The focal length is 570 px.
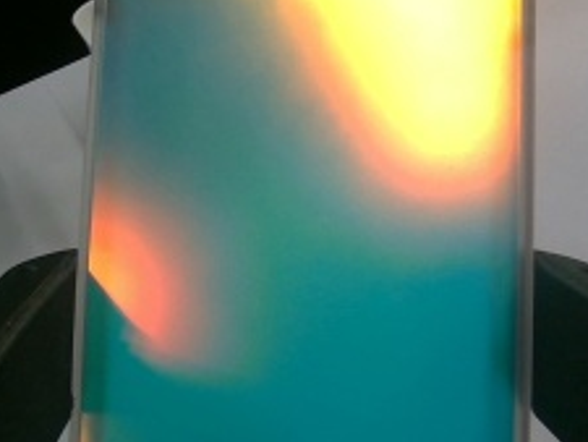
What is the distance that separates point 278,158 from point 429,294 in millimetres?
29

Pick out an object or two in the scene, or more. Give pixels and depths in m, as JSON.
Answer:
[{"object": "phone case", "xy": [307, 268], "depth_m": 0.080}]

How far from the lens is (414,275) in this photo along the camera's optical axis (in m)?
0.08

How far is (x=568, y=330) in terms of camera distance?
0.08 metres

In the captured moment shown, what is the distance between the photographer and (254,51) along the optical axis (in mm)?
85

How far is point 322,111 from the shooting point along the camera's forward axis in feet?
0.28

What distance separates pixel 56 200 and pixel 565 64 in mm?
358

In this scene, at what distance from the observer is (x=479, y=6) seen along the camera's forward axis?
89 mm

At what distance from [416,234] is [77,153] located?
38.8 centimetres

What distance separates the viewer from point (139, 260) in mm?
79

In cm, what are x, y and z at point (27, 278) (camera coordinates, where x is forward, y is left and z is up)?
(7.6, 3.7, -0.8)

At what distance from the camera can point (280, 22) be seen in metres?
0.09

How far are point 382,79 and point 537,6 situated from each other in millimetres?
432

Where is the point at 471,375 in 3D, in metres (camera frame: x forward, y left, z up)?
(0.081, -0.025, -0.022)

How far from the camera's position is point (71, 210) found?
376 mm
